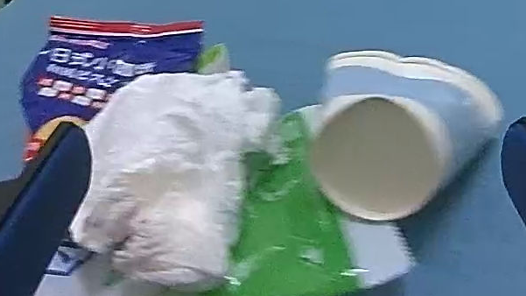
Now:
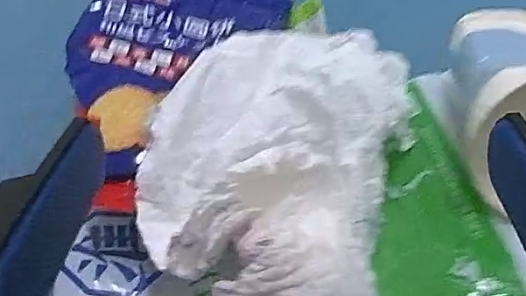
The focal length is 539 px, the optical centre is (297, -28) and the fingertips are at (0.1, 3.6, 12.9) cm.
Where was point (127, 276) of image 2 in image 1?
[64, 259]
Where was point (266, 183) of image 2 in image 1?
[150, 181]
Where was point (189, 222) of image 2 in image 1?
[95, 208]
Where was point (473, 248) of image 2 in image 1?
[320, 238]
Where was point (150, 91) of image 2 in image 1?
[84, 119]
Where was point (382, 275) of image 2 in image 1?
[241, 253]
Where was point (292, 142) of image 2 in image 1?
[173, 153]
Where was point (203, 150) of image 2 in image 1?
[113, 161]
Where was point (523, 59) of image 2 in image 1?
[360, 90]
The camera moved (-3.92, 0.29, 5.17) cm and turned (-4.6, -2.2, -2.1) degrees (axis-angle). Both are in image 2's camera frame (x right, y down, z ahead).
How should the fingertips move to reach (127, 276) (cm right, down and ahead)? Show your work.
In image 1: (64, 259)
Lens distortion: too large to triangulate
Depth ≈ 14.3 cm
Right of the camera ≈ -5.3 cm
Down from the camera ≈ 9.5 cm
From the fingertips = (right, down, depth) - fingertips = (-5.3, 9.5, 14.3) - (0.1, 3.6, 12.9) = (-5.4, 5.9, 1.4) cm
Would the fingertips close on that exact spot? no
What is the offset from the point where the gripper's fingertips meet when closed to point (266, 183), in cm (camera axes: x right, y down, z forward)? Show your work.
In image 1: (150, 181)
Lens distortion: too large to triangulate
Depth ≈ 13.1 cm
Right of the camera ≈ -0.8 cm
Down from the camera ≈ 5.4 cm
From the fingertips = (right, down, depth) - fingertips = (-0.8, 5.4, 13.1) - (0.1, 3.6, 12.9) = (-0.9, 1.8, 0.2) cm
Would the fingertips close on that exact spot? maybe
